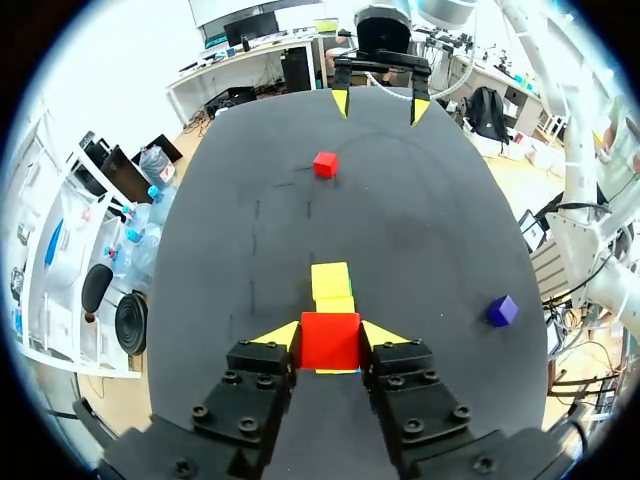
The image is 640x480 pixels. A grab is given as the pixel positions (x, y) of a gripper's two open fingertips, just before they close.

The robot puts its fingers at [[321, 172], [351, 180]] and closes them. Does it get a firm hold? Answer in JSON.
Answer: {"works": false, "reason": "finger_hits_object"}

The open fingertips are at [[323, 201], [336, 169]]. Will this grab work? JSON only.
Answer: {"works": false, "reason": "finger_hits_object"}

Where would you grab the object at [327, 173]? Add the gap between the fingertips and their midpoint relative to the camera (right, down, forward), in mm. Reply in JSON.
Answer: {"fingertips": [[306, 173], [347, 167]], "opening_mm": 70, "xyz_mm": [-5, -125, 339]}

